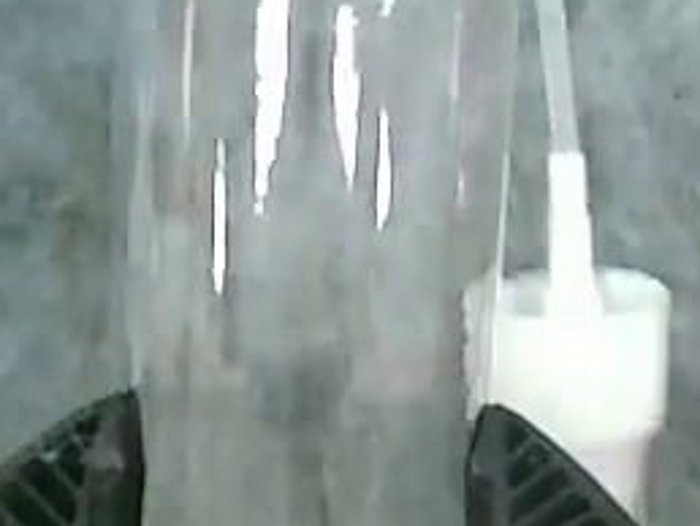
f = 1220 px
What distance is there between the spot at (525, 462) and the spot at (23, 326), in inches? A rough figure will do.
Approx. 3 inches.
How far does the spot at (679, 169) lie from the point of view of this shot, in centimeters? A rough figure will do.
Approx. 16 centimeters.
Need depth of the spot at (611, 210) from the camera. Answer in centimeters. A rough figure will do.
Approx. 16 centimeters.
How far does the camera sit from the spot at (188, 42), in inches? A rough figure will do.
Approx. 5 inches.
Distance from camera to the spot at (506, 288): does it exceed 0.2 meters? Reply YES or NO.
NO.
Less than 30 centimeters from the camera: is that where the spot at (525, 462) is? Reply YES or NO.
YES.
